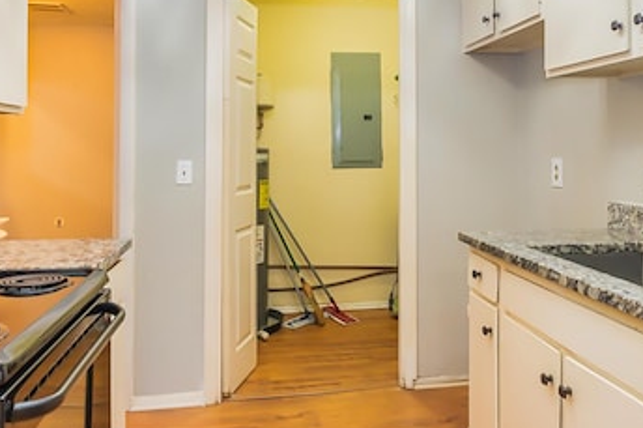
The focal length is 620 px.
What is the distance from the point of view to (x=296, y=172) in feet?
15.2

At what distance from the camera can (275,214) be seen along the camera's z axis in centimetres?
462

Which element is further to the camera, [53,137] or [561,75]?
[53,137]

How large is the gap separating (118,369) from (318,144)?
2.82 meters

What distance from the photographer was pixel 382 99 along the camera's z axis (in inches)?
180

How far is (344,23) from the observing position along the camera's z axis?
14.8 ft

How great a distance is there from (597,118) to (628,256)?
624 millimetres

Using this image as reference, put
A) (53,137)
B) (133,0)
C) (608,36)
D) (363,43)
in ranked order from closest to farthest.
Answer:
1. (608,36)
2. (133,0)
3. (363,43)
4. (53,137)

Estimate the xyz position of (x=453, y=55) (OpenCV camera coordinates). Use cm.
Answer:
(67, -81, 301)

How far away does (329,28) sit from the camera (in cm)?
451

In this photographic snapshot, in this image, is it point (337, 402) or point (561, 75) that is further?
point (337, 402)

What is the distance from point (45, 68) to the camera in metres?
5.43

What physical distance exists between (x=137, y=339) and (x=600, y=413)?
7.20 ft

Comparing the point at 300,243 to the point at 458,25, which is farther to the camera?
the point at 300,243

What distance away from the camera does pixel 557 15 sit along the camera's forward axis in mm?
1943

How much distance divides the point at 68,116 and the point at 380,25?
2833 mm

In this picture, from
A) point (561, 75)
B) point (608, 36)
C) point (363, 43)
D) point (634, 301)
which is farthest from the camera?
point (363, 43)

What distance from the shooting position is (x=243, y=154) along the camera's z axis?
126 inches

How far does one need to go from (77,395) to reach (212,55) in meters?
1.85

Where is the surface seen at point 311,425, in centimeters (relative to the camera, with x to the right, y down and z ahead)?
(-3, 90, 277)

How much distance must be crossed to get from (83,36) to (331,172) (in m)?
2.58

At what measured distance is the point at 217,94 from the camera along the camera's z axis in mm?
2916

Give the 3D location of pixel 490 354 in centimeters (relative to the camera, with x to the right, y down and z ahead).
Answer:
(56, 45, 202)
